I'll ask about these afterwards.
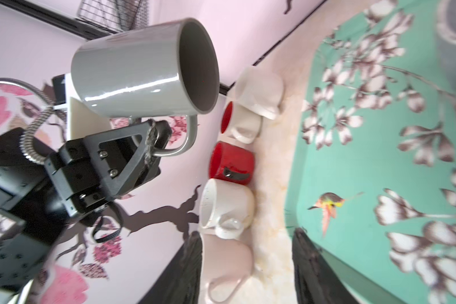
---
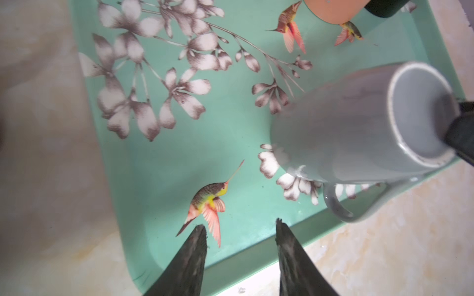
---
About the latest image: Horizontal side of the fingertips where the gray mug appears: right
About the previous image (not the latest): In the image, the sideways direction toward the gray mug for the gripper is left.
